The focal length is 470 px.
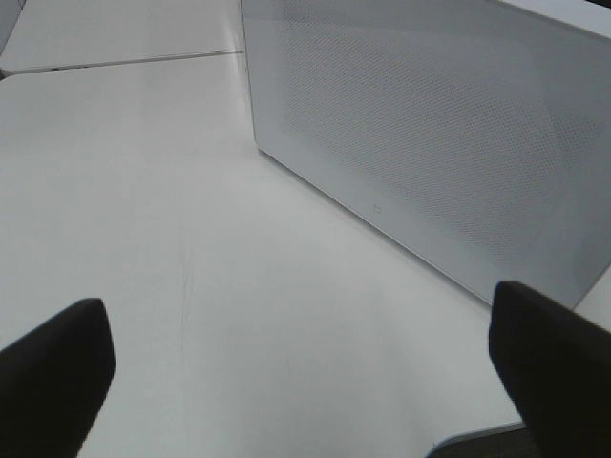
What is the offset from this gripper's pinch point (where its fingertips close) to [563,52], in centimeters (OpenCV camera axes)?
(13.7, -11.4, 12.9)

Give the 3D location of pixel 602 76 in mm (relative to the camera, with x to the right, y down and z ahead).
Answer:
(152, -67, 242)

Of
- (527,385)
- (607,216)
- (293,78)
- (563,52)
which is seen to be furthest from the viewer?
(293,78)

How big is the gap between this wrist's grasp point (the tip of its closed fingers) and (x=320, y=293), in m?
0.31

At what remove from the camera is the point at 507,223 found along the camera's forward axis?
34.0cm

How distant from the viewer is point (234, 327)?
402 mm

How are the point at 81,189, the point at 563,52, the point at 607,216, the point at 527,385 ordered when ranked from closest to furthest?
the point at 527,385, the point at 563,52, the point at 607,216, the point at 81,189

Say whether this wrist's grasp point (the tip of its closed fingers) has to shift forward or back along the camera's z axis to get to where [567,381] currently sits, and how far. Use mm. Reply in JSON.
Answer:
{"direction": "back", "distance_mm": 29}

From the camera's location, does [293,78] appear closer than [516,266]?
No

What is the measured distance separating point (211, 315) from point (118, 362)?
0.264 feet

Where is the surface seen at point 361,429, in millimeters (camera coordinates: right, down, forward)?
(42, 161, 345)

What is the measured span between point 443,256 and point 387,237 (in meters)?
0.06

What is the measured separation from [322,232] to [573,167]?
241mm

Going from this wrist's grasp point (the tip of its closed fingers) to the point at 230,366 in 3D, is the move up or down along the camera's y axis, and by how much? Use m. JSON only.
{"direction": "down", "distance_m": 0.095}

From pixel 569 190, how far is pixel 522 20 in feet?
0.35

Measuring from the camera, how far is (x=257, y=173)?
53.1cm

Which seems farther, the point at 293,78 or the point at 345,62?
the point at 293,78

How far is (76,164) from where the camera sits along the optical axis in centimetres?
54.6

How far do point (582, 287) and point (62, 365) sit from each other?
0.33m

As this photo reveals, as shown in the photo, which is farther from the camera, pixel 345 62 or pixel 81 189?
pixel 81 189

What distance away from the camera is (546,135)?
0.28m

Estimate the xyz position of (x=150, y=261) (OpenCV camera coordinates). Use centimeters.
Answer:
(-14.6, 5.1, 45.0)

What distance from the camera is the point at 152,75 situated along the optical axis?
0.67 meters

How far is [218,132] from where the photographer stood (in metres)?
0.58

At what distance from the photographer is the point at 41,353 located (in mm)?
91

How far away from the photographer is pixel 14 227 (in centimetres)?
48.3

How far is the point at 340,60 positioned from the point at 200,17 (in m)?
0.50
